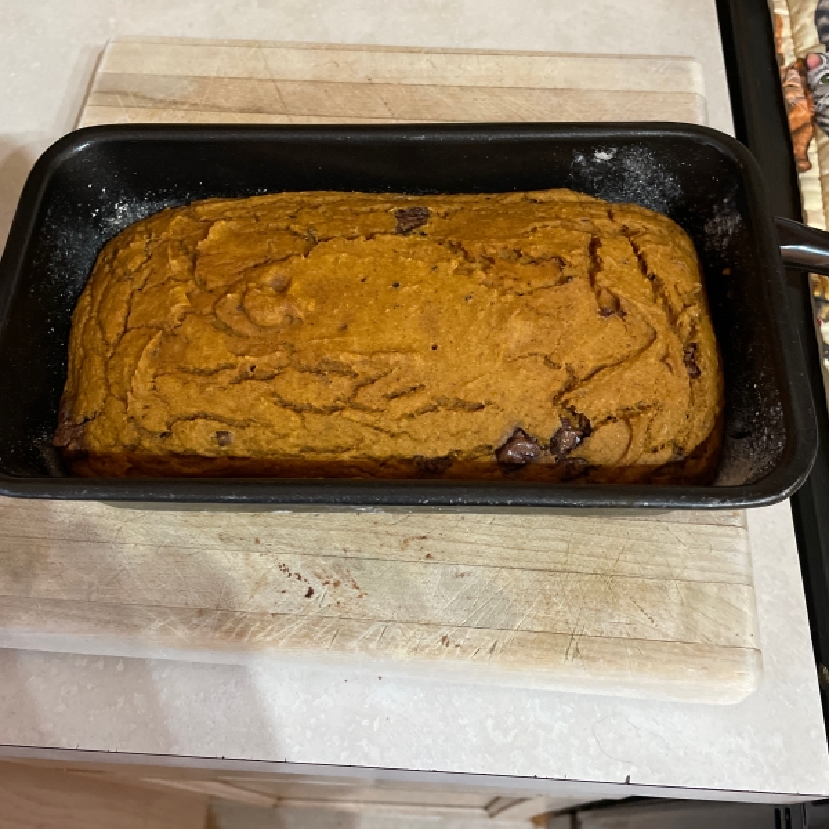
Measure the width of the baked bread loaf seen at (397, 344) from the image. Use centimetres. 9
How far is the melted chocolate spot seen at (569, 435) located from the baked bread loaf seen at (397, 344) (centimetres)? 6
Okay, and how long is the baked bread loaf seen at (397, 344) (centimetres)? 21
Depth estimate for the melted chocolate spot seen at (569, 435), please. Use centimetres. 36
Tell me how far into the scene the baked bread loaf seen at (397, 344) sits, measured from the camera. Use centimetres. 36
